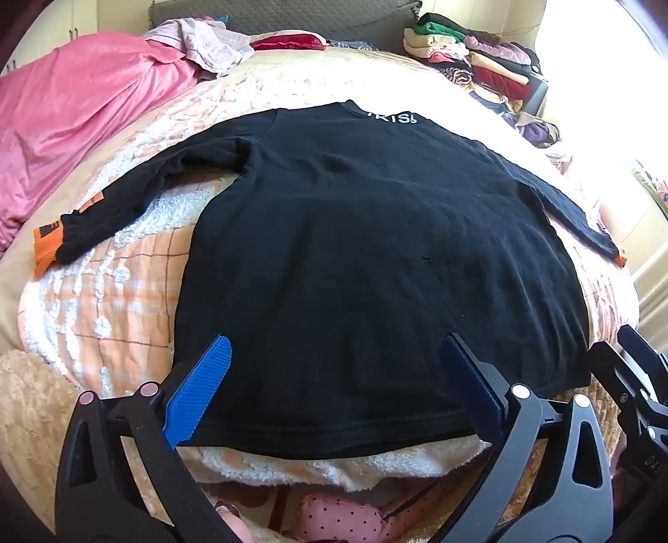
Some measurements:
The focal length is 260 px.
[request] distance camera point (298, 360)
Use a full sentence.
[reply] Relative to the camera, point (298, 360) sits at a depth of 6.0 in.
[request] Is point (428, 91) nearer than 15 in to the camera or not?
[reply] no
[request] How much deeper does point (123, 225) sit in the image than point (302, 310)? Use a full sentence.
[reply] The difference in camera distance, point (123, 225) minus point (302, 310), is 1.0 in.
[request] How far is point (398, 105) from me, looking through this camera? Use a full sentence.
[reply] Along the camera's viewing axis, point (398, 105) is 19.0 in out.
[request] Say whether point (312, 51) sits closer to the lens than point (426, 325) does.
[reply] no
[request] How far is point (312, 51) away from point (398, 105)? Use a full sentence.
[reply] The distance of point (312, 51) from point (398, 105) is about 39.3 in.
